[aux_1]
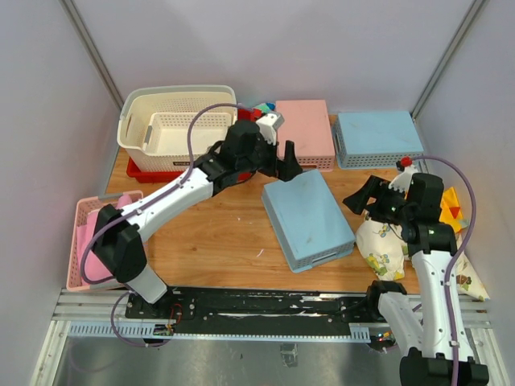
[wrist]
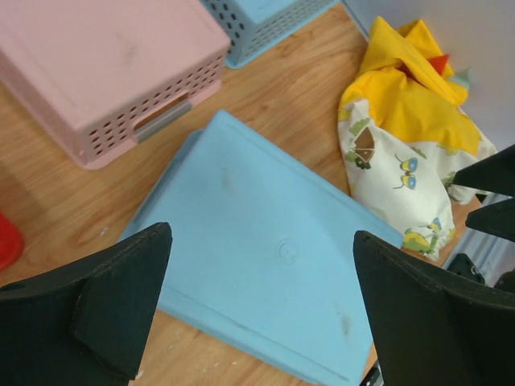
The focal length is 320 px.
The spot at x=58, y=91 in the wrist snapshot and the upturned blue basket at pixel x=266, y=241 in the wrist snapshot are 0.226 metres apart.
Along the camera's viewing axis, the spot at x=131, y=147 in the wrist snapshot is 0.357 metres out.
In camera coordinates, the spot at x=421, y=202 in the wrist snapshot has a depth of 0.444 metres.
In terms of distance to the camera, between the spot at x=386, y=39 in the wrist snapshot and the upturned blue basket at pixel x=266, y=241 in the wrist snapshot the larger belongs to the spot at x=386, y=39 in the wrist snapshot.
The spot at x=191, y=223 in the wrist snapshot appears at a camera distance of 0.285 metres.
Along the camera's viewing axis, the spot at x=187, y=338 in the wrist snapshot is 0.341 metres out.
